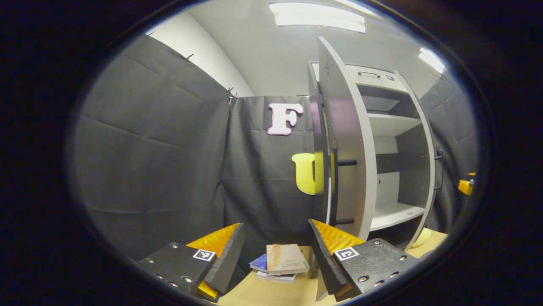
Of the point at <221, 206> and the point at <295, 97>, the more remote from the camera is the point at <295, 97>.
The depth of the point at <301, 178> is 87 centimetres.
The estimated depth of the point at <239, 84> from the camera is 203 centimetres.
